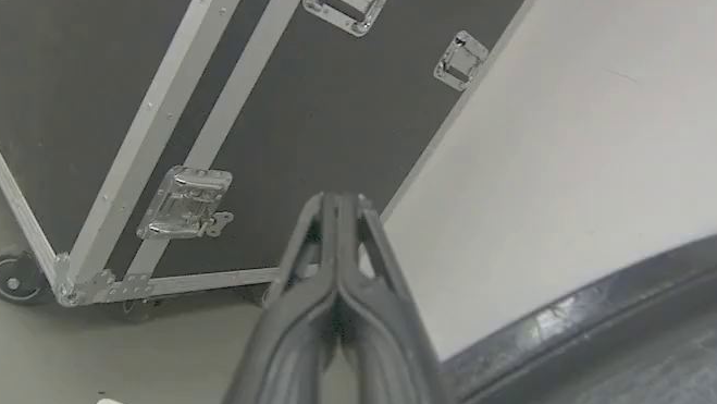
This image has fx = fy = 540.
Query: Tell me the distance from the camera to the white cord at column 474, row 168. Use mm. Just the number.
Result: White cord not found
Query: For this image, determine the depth of the black wheeled flight case at column 174, row 14. Use mm. Just the number.
Result: 687
